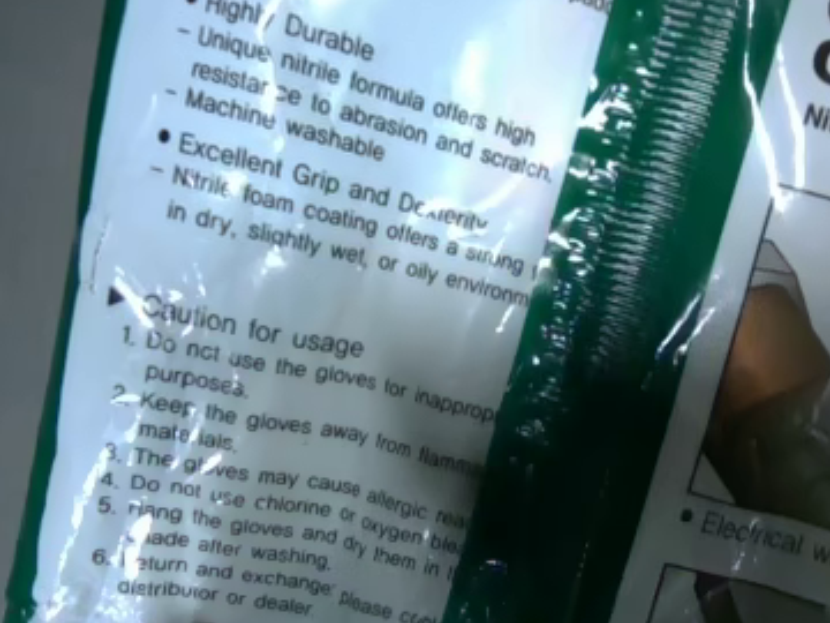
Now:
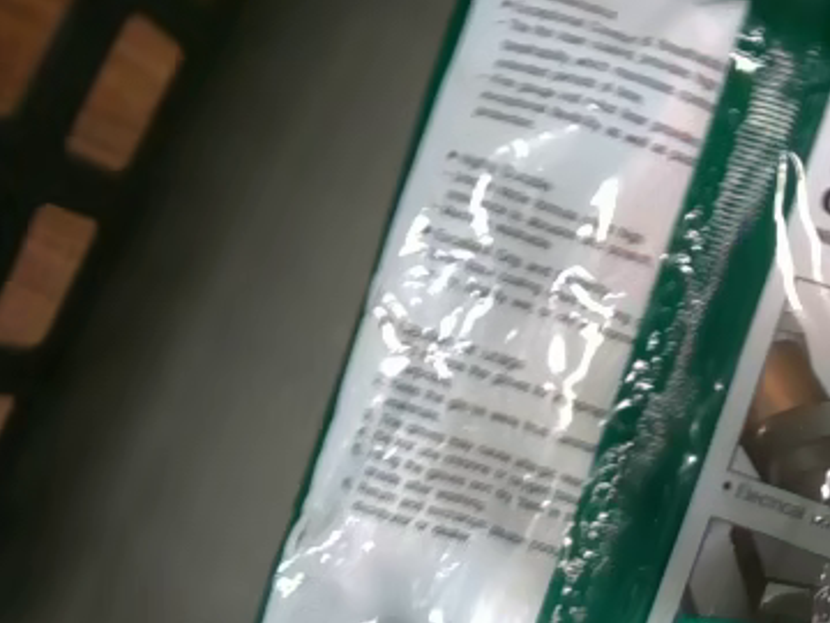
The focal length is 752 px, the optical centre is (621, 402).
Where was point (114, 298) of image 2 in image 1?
out of view
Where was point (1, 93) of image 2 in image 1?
out of view
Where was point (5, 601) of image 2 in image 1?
out of view
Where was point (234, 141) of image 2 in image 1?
out of view
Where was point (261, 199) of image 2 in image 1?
out of view
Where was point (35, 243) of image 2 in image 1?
out of view
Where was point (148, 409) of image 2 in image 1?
out of view
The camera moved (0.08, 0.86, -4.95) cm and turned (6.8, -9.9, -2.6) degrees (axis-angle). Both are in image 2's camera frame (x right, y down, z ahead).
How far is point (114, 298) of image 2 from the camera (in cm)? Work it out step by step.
Match in image 1: out of view, so can't triangulate
Depth ≈ 14.9 cm
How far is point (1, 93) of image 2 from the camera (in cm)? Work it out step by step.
Match in image 1: out of view, so can't triangulate
Depth ≈ 11.6 cm
